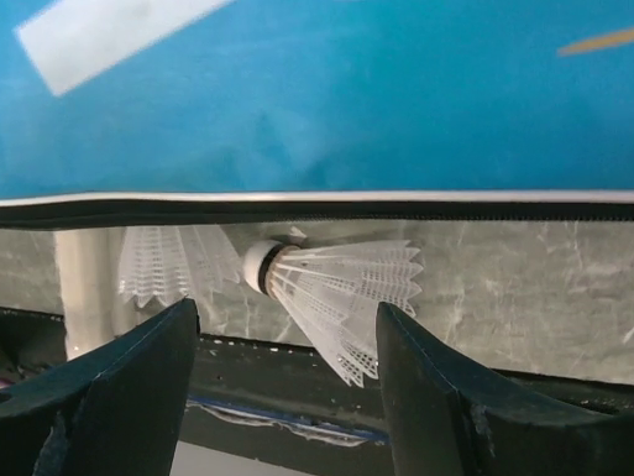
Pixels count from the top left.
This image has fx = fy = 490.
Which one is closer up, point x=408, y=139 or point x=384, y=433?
point x=408, y=139
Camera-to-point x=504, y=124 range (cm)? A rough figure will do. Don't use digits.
fourteen centimetres
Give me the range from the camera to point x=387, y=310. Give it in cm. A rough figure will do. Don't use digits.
thirteen centimetres
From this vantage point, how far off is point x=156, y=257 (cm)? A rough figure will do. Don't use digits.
twenty-two centimetres
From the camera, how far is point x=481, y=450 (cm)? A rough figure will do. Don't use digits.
six centimetres
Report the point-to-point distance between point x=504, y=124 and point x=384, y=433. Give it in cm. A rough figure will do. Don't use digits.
twenty-one centimetres
